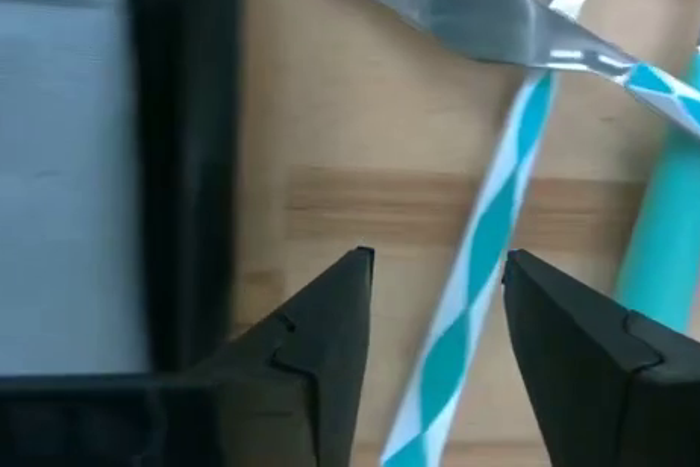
- A card covers exactly one half of the image, right or left. Which half must it be if the plain teal handle located at 671,225 is hidden?
- Right
- The teal-and-white striped handle located at 493,231 would vanish from the frame earliest under a pan in which direction, left or right?
- Left
- Dragging a cursor across the photo from the right edge to the left edge, which would it pass first, the teal-and-white striped handle located at 493,231 or the plain teal handle located at 671,225?
- The plain teal handle
